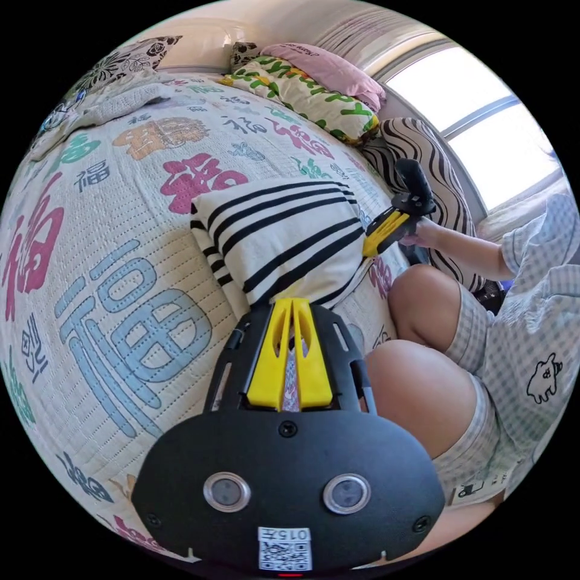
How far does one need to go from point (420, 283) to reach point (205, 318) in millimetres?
368

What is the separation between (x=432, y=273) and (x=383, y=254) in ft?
0.414

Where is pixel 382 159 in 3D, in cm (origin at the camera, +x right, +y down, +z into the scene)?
(53.3, -79.5, 71.4)

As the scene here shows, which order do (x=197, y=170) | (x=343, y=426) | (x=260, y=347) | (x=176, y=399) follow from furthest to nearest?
(x=197, y=170)
(x=176, y=399)
(x=260, y=347)
(x=343, y=426)

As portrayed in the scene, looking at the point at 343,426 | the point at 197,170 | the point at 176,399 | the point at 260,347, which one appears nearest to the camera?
the point at 343,426

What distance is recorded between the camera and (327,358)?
0.250 ft

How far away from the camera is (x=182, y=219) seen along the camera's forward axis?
150 mm

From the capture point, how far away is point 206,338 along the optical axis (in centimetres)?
13.5

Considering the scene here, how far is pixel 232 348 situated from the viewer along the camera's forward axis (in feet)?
0.266

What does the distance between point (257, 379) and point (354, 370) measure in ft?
0.146

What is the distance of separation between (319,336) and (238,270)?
7.6 centimetres

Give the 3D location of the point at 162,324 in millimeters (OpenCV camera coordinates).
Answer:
(-111, 24, 118)

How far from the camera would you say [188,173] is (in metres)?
0.167

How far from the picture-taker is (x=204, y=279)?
0.485ft

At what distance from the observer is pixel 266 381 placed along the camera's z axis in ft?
0.219

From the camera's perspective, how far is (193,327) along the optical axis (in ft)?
0.432

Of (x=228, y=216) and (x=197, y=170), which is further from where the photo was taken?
(x=197, y=170)

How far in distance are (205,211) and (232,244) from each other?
0.144ft

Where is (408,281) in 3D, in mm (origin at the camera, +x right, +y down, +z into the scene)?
(242, -28, 302)

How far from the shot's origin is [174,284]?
5.19 inches

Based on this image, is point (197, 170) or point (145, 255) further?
point (197, 170)

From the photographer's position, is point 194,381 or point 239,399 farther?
point 194,381

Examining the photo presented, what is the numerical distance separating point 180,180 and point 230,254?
156 millimetres
